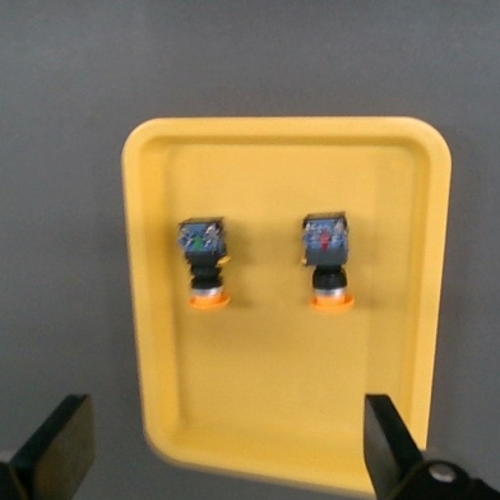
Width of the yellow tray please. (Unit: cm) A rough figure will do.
27 centimeters
